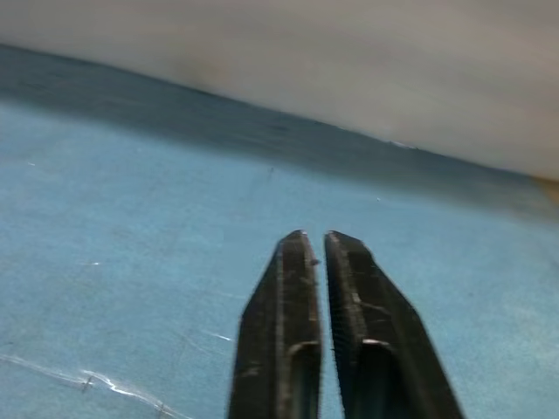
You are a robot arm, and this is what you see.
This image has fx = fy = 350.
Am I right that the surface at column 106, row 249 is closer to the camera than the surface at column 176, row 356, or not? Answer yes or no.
No.
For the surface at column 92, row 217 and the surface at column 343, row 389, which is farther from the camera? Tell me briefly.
The surface at column 92, row 217, by depth.
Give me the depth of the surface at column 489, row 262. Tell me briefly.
Around 315 millimetres.
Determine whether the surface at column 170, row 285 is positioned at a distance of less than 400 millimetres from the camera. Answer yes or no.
Yes.
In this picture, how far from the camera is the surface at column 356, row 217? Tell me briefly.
Its depth is about 330 millimetres.
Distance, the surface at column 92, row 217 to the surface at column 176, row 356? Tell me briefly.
Just about 131 millimetres.
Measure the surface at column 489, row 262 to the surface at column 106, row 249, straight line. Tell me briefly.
Around 322 millimetres.
